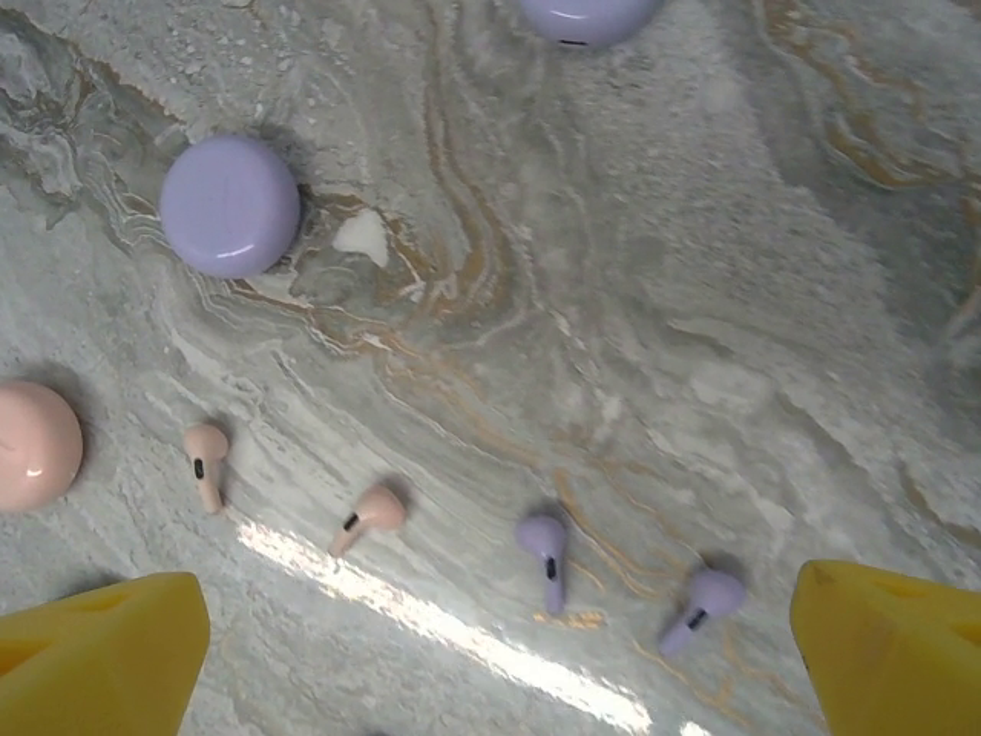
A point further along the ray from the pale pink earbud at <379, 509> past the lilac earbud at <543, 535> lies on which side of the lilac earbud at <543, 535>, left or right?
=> Right
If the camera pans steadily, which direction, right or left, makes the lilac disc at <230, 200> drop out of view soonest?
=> Right
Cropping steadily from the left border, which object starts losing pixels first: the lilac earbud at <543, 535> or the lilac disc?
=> The lilac disc
